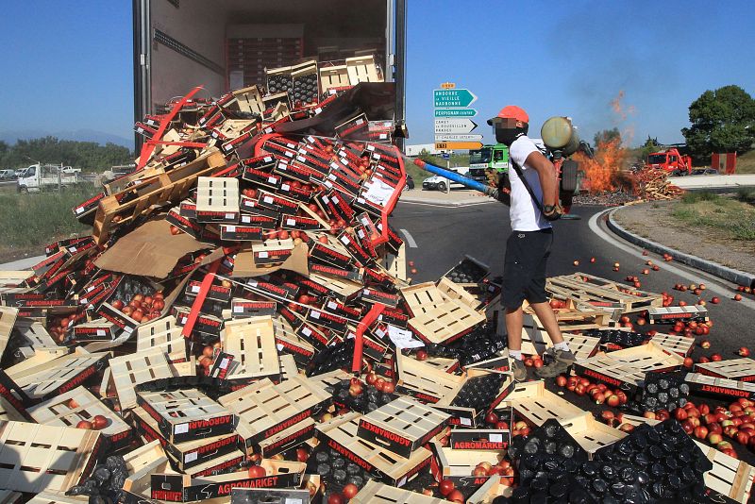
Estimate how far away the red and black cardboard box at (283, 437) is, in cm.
393.9
